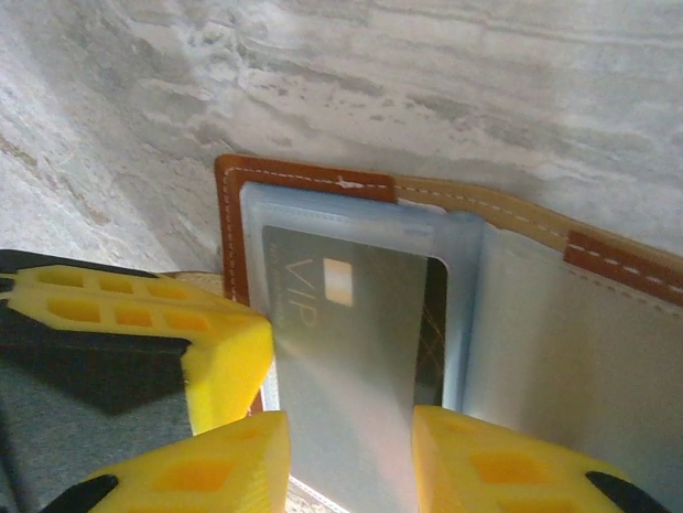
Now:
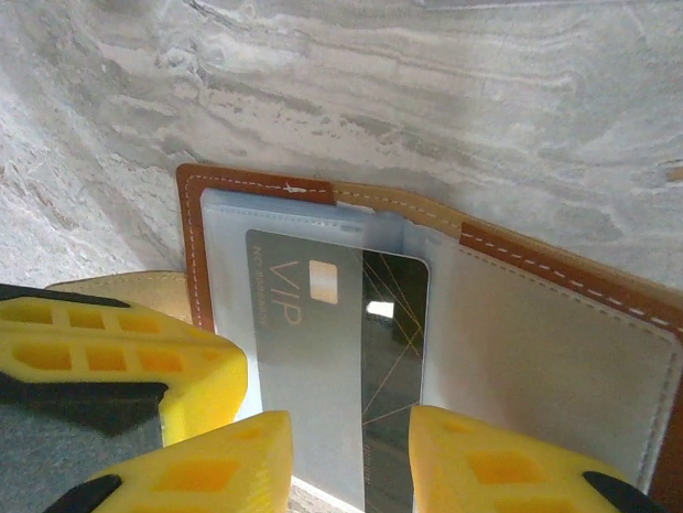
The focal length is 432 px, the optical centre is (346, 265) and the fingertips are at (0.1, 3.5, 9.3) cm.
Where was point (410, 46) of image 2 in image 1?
[500, 6]
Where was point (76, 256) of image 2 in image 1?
[108, 253]
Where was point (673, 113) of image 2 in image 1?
out of view
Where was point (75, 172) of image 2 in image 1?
[106, 164]
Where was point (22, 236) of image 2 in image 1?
[55, 231]
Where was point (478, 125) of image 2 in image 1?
[588, 104]
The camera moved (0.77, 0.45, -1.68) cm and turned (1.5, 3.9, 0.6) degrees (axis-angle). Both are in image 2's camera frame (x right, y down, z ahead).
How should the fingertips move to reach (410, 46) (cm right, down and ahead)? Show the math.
In image 1: (500, 6)
Lens distortion: small
Without the rotation = (500, 6) rotated by (-1.5, -3.9, -0.6) degrees = (463, 25)
Disparity in x = 463 - 410 = 53 px
Pixels from centre = 463 - 346 = 117 px
Depth = (focal length * move right - pixels from centre * move ahead) / disparity = (432 * 0.77 - 117 * (-1.68)) / 53 = (332.64 - (-196.56)) / 53 = 529.2 / 53 = 10.0 cm
Right of the camera = (x - centre x) * depth / focal length = (410 - 346) * 10.0 / 432 = 1.5 cm
Down from the camera = (y - centre y) * depth / focal length = (46 - 265) * 10.0 / 432 = -5.1 cm
From the fingertips = (right, down, depth) - fingertips = (1.5, -5.1, 10.0) - (0.1, 3.5, 9.3) = (1.4, -8.6, 0.7) cm
Between the fingers? no
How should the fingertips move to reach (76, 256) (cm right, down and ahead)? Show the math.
In image 1: (108, 253)
Lens distortion: small, but the shift is too small to rely on once the turn is undone
Depth: about 19.7 cm
Right of the camera: about -12.5 cm
Down from the camera: about -0.4 cm
From the fingertips = (right, down, depth) - fingertips = (-12.5, -0.4, 19.7) - (0.1, 3.5, 9.3) = (-12.6, -3.9, 10.4) cm
Between the fingers? no
